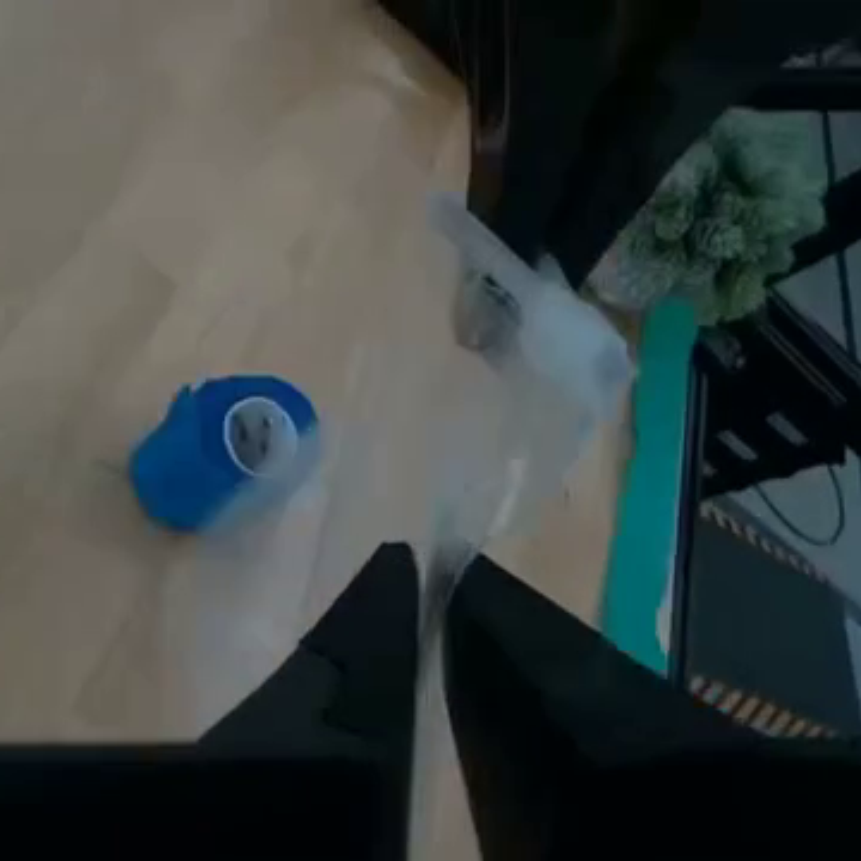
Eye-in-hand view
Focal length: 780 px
Q: Depth reading at the blue roll? Tell me briefly.
A: 26.9 cm, roughly.
Q: open gripper how much for the blue roll? Answer in a sentence.
A: I'd estimate 4.0 cm.
Q: how long the blue roll in real life
Answer in a sentence.
A: My estimate is 7.5 cm.
